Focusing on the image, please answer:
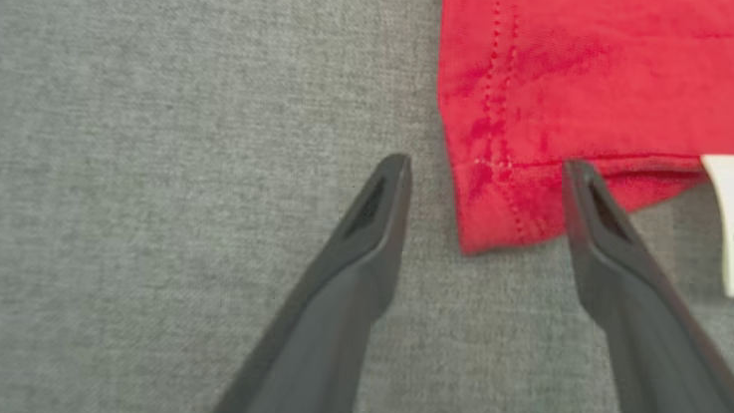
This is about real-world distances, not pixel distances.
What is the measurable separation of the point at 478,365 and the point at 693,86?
8.5cm

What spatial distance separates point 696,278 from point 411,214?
0.07 metres

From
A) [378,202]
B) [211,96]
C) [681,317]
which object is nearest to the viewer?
[681,317]

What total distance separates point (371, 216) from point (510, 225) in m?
0.03

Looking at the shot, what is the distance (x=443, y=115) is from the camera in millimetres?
108

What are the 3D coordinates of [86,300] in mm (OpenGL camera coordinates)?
(-54, -18, -107)

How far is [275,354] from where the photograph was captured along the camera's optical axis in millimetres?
71

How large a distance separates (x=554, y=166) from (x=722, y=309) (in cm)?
5.1

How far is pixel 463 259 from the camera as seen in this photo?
0.10 metres

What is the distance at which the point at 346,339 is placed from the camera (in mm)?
75

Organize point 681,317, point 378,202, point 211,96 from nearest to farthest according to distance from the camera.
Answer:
1. point 681,317
2. point 378,202
3. point 211,96

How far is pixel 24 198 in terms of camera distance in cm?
11.1

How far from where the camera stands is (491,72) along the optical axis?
0.11m

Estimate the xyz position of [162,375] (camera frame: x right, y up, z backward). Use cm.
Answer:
(-3.8, -3.2, -10.5)

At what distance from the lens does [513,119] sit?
10.7 cm

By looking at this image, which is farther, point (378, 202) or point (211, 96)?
point (211, 96)

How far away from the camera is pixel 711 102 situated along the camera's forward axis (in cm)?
10.5

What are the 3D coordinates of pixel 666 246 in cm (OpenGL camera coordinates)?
(6.8, -1.0, -10.3)

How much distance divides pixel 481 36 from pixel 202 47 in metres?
0.06

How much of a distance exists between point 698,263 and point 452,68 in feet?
0.24

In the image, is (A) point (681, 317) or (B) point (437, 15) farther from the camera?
(B) point (437, 15)

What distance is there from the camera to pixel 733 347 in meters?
0.10
